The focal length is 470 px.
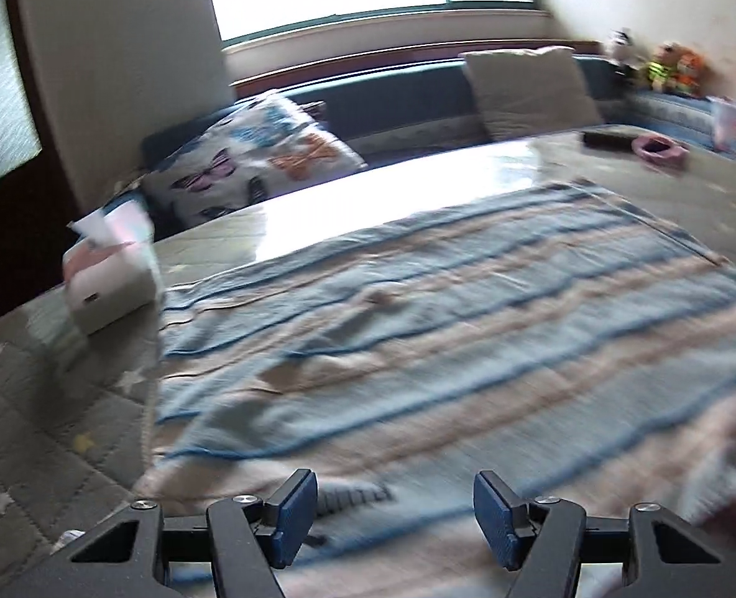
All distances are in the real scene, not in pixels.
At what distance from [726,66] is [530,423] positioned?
2.369 metres

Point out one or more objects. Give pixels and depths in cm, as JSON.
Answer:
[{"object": "beige cushion", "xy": [530, 87], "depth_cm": 181.1}, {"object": "butterfly pillow", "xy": [263, 161], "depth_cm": 144.5}, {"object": "white tissue box", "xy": [110, 286], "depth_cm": 36.0}, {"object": "grey quilted table cover", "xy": [14, 429], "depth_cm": 27.2}]

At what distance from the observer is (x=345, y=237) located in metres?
0.408

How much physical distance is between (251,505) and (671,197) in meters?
0.486

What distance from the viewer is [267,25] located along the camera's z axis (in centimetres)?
225.2

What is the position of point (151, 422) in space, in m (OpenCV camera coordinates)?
(-0.132, 0.070, 0.250)

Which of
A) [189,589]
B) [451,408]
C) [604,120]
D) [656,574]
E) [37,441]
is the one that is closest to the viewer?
[656,574]

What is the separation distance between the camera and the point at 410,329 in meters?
0.278

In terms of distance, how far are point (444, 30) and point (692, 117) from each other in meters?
1.482

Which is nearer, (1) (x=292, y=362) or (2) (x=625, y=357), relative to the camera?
(2) (x=625, y=357)

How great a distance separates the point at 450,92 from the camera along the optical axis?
72.91 inches

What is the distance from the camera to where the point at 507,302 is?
0.285 metres

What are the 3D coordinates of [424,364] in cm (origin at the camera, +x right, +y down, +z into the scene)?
(3.0, 3.5, 24.8)

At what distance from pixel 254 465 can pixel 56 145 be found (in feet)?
6.525

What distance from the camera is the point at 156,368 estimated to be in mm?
297

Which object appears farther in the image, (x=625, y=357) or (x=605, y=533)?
(x=625, y=357)

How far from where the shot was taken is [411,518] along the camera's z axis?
0.547 ft

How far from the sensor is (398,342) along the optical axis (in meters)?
0.270
